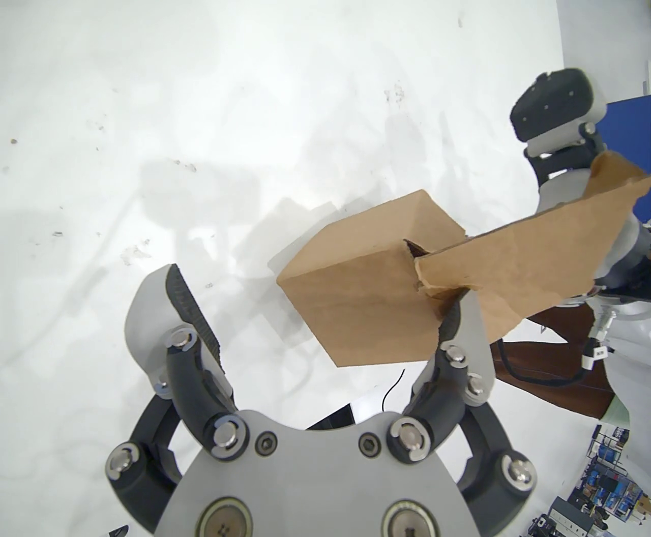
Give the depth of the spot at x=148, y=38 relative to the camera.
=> 12.9 centimetres
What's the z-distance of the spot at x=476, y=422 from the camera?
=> 7.2 centimetres
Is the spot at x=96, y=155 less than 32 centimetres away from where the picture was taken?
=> Yes
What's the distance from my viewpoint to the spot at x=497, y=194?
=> 31.3 centimetres
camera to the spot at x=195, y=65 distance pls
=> 14.3 centimetres
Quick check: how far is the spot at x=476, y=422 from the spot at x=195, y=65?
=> 22.7 centimetres
